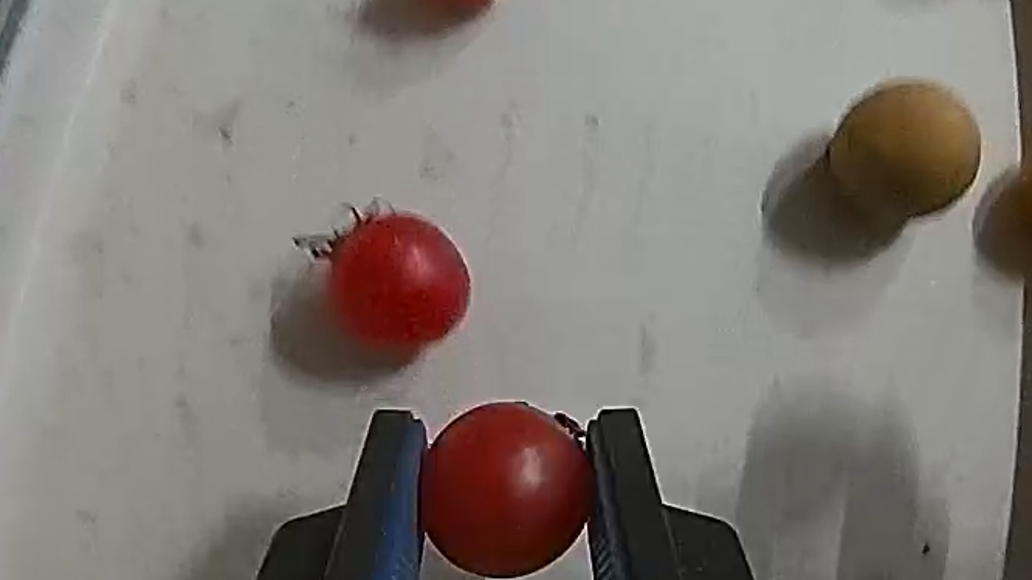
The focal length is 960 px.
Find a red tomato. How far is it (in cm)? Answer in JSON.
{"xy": [505, 487], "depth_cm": 11.0}
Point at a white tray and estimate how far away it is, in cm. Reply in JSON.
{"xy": [653, 96], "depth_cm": 17.3}
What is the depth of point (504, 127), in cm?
16.9
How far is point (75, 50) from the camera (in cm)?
16.3
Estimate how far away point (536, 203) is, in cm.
16.5
